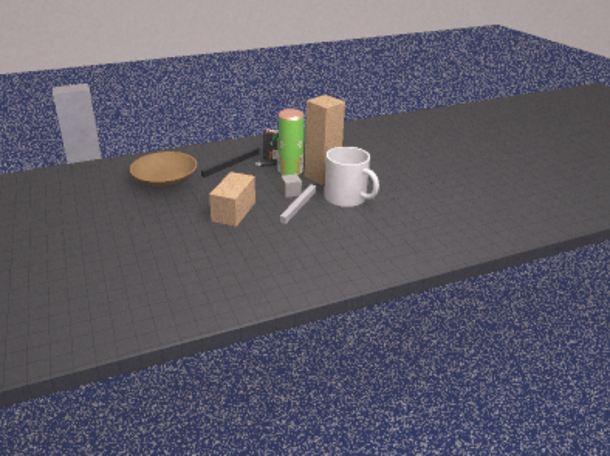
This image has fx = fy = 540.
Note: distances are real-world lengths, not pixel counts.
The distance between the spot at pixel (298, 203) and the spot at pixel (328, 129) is 15.9 cm.
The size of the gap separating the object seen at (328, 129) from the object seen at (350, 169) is 1.6 cm.
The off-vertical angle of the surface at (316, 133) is 0°.
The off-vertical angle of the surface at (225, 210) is 0°.
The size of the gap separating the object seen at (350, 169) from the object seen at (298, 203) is 1.8 cm.
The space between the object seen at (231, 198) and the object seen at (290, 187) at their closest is 6.3 cm.
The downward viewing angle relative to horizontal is 34°.
